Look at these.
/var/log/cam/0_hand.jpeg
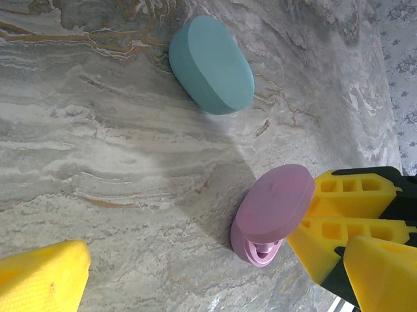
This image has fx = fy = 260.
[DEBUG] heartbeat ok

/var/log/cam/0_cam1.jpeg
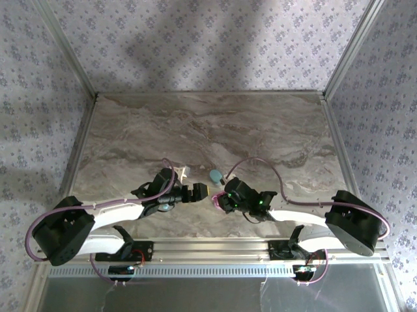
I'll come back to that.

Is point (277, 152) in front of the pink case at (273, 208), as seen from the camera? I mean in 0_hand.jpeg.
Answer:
no
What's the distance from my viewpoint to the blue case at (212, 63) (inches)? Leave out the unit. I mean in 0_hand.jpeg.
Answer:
5.5
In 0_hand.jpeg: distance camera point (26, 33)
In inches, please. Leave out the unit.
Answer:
4.1
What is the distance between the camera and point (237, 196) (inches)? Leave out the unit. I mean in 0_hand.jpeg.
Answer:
7.2
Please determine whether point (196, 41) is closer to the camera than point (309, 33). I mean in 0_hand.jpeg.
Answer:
yes
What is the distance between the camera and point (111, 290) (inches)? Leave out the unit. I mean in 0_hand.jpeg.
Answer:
4.6
